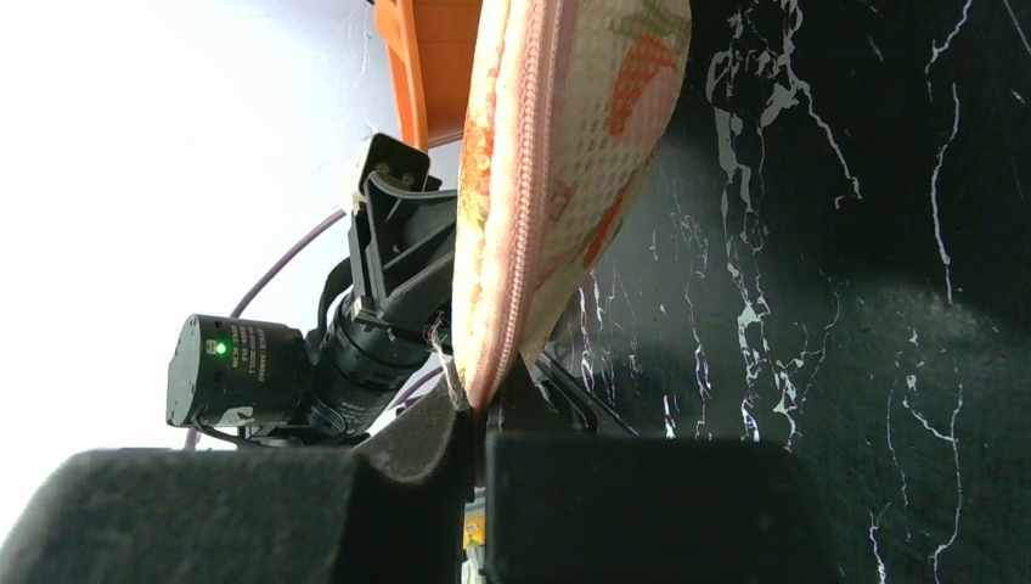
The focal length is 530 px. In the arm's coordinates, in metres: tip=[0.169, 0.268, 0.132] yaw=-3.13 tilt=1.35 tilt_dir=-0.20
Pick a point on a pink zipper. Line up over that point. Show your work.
Pink zipper: pixel (525, 232)
Going straight down, the gripper lands at: (840, 299)
Error right in the image ≈ 0.028 m (measured parallel to the ground, though from here the point appears left of the landing spot)
Error up in the image ≈ 0.057 m
Image right, in the arm's axes = (cos(yaw), sin(yaw)) = (cos(-3.13), sin(-3.13)) = (-1.000, -0.012)
Image up, in the arm's axes = (-sin(yaw), cos(yaw)) = (0.012, -1.000)
Move = error right × image right + error up × image up = 0.028 × (-1.000, -0.012) + 0.057 × (0.012, -1.000) = (-0.027, -0.057) m
Target = tip + move = (0.169, 0.268) + (-0.027, -0.057) = (0.142, 0.211) m
Length of the move = √((-0.027)² + (-0.057)²) = 0.063 m
Lined up before moving (within 0.02 m)? 0.063 ≥ 0.02, so no
